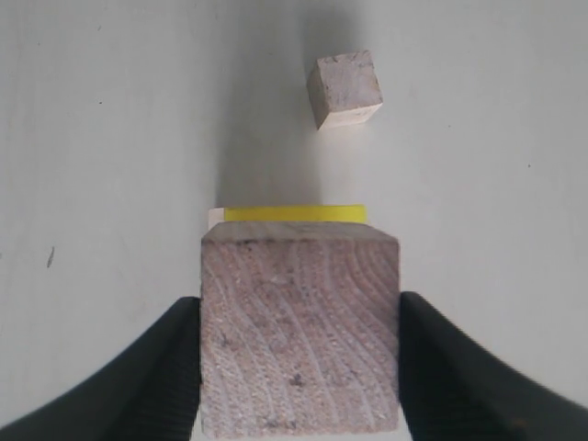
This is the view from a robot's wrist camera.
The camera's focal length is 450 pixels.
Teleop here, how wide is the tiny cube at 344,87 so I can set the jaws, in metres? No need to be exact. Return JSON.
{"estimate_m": 0.05}
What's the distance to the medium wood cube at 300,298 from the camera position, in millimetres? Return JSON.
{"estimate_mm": 103}
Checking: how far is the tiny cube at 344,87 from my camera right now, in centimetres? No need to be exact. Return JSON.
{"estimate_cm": 31}
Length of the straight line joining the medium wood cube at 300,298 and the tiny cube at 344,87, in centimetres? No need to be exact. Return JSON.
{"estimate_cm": 23}
